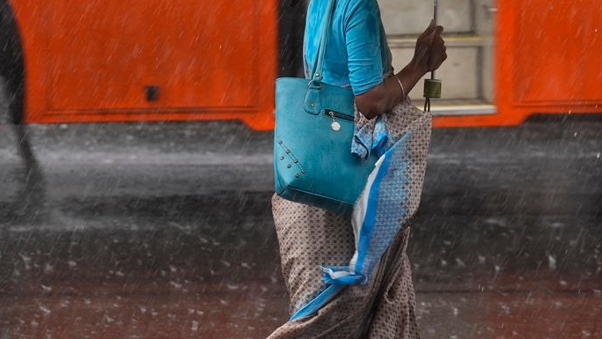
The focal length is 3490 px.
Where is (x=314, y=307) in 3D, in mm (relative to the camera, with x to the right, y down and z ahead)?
(33, 339, 8564)

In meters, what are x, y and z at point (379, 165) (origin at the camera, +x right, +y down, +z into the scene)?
(0.19, -0.01, 8.44)

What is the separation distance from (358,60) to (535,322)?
4624 mm

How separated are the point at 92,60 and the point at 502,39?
202 cm

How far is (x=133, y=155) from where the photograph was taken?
20.9m

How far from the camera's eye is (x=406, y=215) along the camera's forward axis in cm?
854

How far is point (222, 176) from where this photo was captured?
19299 millimetres

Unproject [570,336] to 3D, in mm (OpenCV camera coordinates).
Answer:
(958, 594, 12405)

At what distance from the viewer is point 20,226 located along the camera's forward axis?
16.3 meters

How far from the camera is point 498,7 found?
16962 mm

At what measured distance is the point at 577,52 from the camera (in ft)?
55.4

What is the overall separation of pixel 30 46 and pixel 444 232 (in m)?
2.14

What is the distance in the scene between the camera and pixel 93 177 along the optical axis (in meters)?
19.3

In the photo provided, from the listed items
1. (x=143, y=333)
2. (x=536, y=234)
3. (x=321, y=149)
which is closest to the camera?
(x=321, y=149)

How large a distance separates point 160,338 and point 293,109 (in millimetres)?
4039

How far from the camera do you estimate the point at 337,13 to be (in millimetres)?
8412

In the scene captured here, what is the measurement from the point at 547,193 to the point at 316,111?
9.96 meters

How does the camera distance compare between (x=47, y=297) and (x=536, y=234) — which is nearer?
(x=47, y=297)

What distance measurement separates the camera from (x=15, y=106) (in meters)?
16.6

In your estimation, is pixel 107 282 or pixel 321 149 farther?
pixel 107 282

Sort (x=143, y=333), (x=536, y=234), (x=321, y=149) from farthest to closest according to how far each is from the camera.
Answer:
(x=536, y=234) > (x=143, y=333) > (x=321, y=149)

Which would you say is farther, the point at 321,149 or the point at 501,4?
the point at 501,4

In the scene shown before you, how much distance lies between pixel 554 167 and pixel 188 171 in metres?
2.09
